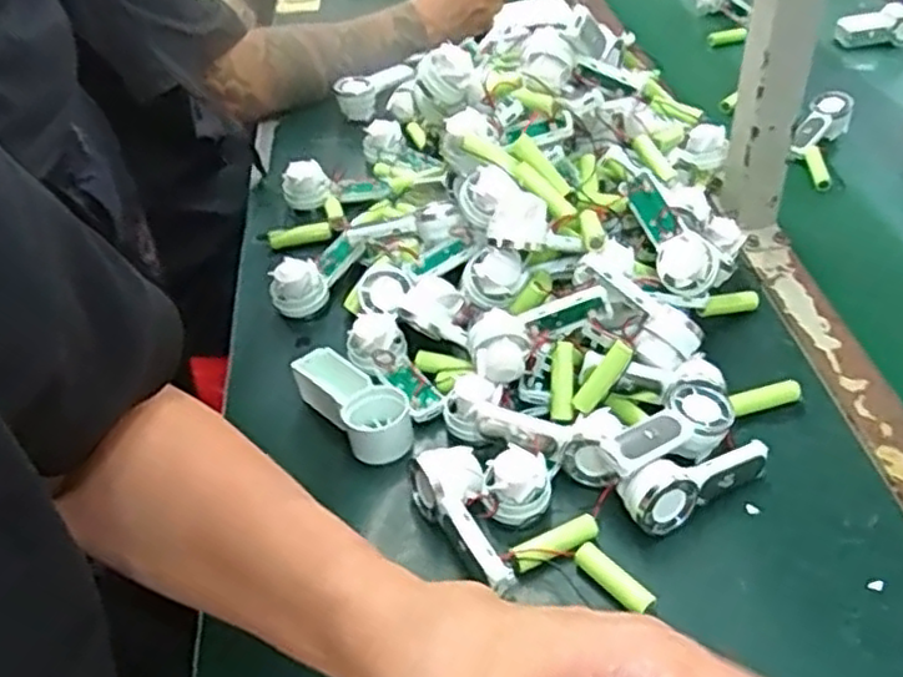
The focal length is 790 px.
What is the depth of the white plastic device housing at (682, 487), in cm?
46.2
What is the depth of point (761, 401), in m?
0.521
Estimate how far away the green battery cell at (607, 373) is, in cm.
49.4
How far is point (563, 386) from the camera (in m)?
0.496
